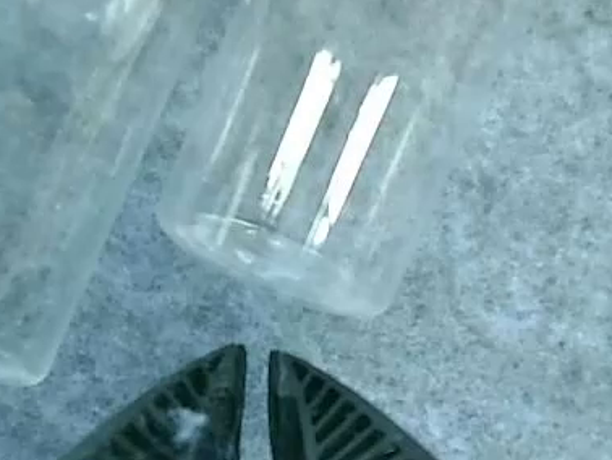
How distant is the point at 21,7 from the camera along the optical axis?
0.465 ft

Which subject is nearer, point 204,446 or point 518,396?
point 204,446

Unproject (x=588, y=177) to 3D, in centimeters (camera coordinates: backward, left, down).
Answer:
(-14.5, -5.6, -1.0)

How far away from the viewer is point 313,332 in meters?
0.137

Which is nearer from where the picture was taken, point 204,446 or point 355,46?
point 204,446

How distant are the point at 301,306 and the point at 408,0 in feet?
0.214

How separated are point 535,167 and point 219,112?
63mm

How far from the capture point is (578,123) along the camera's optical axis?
0.146 meters

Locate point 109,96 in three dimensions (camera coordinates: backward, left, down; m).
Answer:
(-0.140, 0.038, -0.026)

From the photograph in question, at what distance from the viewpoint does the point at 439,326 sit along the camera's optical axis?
0.139 meters

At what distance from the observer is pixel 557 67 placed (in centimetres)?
14.7

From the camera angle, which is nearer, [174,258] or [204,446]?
[204,446]

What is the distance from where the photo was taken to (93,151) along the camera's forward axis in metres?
0.139

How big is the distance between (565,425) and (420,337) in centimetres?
3.2

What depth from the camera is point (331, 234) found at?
0.140 meters

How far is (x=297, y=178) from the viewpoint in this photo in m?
0.141

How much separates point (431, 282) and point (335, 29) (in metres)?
0.053

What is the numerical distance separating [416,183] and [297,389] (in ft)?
0.162

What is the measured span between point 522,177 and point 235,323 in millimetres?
63

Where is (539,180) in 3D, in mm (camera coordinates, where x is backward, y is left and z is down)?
(-144, -46, -10)

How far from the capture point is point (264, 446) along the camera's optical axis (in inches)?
5.27
